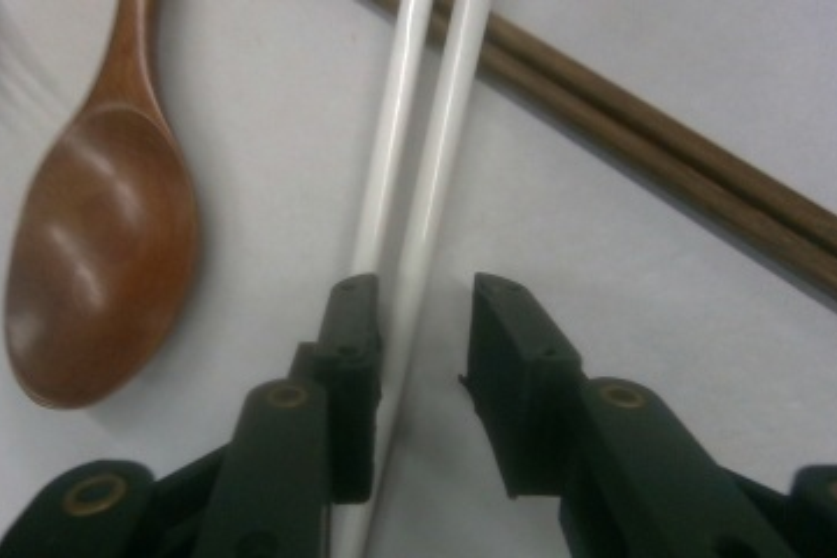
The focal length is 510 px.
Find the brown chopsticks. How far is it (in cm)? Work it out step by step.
Pixel: (689, 175)
Endpoints: (666, 189), (700, 136)
Size in the image = sqrt((700 - 666)^2 + (189 - 136)^2) = 63 px
Physical size ≈ 1.3 cm
Depth = focal length * physical size / size in the image = 510 * 1.3 / 63 = 10.5 cm
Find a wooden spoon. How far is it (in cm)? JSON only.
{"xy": [101, 249], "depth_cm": 10.4}
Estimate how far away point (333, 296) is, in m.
0.088
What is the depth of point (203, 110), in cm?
12.3
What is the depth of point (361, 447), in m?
0.074
